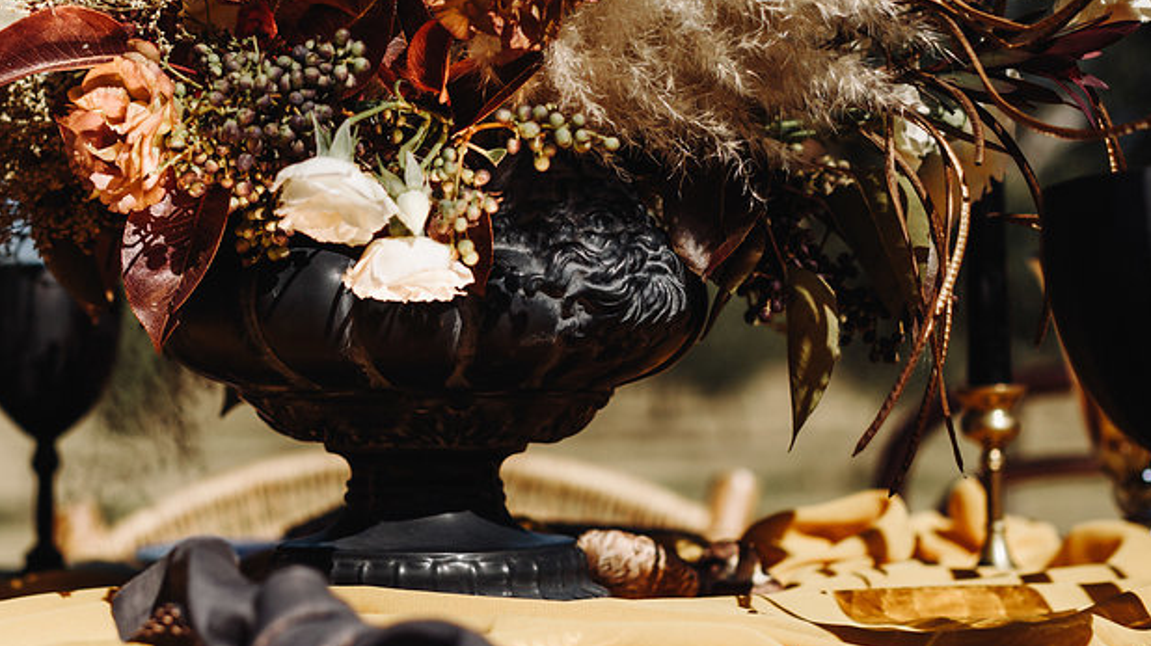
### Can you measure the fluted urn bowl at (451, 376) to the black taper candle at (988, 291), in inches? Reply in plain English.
That's roughly 15 inches.

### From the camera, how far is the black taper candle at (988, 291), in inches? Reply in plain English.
It's 47 inches away.

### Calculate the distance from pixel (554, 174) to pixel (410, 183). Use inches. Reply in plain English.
Close to 3 inches.

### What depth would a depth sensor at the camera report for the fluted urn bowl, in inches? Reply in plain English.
Maybe 37 inches.

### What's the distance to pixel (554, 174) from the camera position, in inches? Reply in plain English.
The depth is 38 inches.

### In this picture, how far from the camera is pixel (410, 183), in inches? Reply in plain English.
It's roughly 36 inches from the lens.

